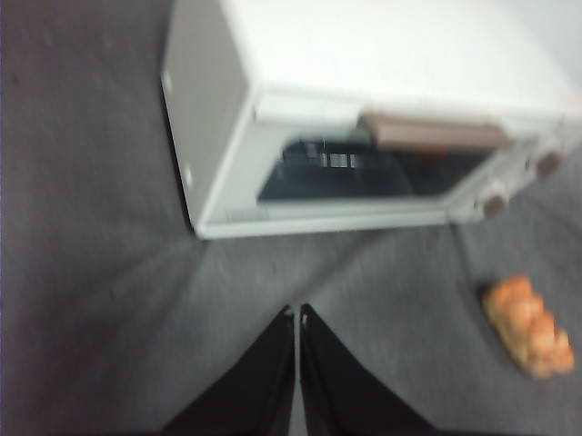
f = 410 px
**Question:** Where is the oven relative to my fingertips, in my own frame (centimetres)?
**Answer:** Your fingertips get to the oven if you move the hand 4.3cm to the right, 3.7cm up and 17.6cm forward.

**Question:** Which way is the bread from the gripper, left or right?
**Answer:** To reach the bread, the hand has to go right.

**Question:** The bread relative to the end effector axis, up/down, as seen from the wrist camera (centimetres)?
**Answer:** Measured in the wrist cam image, the bread's vertical distance from the end effector's aim line is 18.8cm down.

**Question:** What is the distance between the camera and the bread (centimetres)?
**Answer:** Looking through the camera, the bread is about 43.2cm away.

